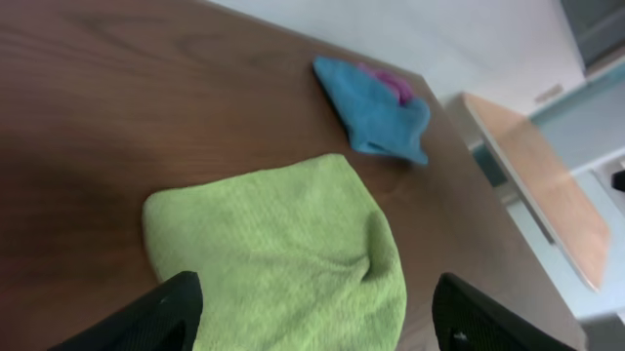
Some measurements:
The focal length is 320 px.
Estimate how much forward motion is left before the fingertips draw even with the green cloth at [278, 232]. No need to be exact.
0.21 m

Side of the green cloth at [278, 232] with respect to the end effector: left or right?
left

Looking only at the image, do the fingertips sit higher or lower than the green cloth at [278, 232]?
lower

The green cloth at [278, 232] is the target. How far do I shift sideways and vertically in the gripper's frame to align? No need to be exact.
left 0.04 m; down 0.13 m

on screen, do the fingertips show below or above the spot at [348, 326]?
above

